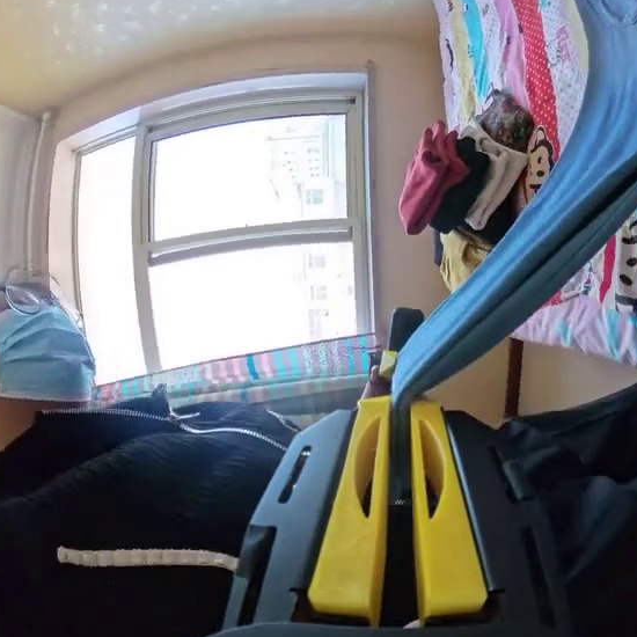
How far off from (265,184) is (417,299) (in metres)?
0.97

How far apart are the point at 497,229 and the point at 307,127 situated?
131.8 centimetres

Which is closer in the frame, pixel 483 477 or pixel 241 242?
pixel 483 477

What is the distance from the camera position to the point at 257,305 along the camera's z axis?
1.69m

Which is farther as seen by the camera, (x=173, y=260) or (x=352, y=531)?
(x=173, y=260)

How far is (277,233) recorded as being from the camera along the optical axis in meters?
1.66

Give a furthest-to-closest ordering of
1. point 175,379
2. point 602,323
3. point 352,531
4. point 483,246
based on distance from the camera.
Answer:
point 175,379 > point 483,246 > point 602,323 > point 352,531

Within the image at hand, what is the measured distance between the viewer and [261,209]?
1.68 metres

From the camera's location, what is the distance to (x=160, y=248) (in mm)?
1685

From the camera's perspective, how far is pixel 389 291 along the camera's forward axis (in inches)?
59.08

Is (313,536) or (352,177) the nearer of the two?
(313,536)

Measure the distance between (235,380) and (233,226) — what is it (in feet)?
2.58

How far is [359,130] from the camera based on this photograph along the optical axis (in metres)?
1.57

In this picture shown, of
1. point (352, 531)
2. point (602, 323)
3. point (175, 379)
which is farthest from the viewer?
point (175, 379)

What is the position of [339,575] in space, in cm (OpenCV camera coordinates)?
(0.2, 5.2, 5.3)

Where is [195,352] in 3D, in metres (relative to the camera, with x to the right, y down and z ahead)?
(-0.662, 0.153, 1.708)

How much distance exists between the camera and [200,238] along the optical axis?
1.67 m

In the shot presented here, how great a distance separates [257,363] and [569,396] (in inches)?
55.57

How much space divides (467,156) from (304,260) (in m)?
1.10

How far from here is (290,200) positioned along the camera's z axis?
5.484ft

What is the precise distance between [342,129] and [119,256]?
4.398ft

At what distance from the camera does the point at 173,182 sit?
1.69 metres

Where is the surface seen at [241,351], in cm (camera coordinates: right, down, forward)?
(-40.2, 15.8, 169.3)
